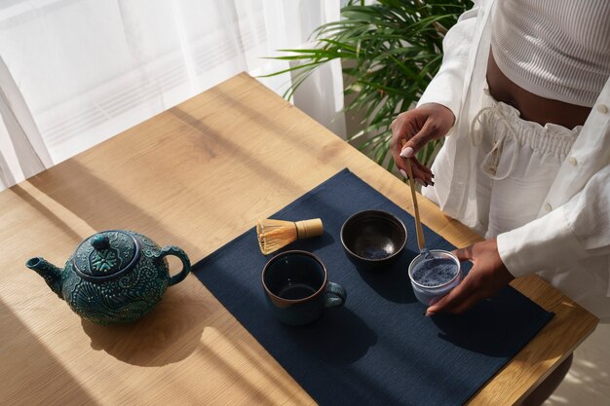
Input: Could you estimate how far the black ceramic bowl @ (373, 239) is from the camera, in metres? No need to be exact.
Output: 1.51 metres or so.
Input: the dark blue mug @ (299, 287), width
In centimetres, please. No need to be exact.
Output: About 10 centimetres across.
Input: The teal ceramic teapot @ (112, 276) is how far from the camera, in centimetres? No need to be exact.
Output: It's about 137 centimetres away.
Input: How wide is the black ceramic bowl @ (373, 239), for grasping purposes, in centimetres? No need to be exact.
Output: It's about 10 centimetres across.
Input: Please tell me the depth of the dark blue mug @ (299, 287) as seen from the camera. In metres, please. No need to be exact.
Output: Around 1.46 metres.
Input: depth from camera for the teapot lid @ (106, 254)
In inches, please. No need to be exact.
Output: Looks like 54 inches.
